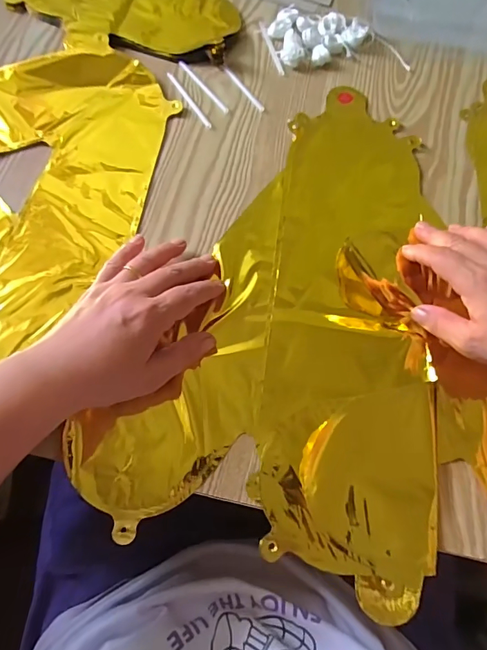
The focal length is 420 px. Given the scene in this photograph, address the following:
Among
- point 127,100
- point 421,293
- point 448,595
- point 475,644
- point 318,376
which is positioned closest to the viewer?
point 318,376

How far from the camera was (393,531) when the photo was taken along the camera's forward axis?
0.948ft

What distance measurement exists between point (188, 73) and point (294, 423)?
0.37 m

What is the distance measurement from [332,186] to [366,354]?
0.17 meters

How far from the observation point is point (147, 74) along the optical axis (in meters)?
0.43

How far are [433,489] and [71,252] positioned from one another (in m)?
0.34

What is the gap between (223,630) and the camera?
32.0 centimetres

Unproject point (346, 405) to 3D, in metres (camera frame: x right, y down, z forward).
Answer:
(0.078, 0.060, 0.316)

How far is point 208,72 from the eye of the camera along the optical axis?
17.51 inches

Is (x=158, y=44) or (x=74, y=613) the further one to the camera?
(x=158, y=44)

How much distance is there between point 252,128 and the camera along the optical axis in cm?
41.7

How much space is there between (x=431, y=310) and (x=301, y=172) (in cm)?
17.1

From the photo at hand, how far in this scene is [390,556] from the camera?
0.929ft

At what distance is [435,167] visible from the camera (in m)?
0.41

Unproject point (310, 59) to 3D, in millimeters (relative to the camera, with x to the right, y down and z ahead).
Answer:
(71, -283, 449)

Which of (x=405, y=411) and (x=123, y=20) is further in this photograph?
(x=123, y=20)

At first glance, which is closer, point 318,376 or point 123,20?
point 318,376

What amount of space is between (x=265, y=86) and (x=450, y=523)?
1.413 ft

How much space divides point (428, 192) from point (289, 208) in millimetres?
137

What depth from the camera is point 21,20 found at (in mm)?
467

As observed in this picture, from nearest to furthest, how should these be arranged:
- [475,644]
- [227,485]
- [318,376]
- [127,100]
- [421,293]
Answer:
[227,485] → [318,376] → [421,293] → [127,100] → [475,644]

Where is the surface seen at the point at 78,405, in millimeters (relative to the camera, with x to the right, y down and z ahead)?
(-106, 52, 271)

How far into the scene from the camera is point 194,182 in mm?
393
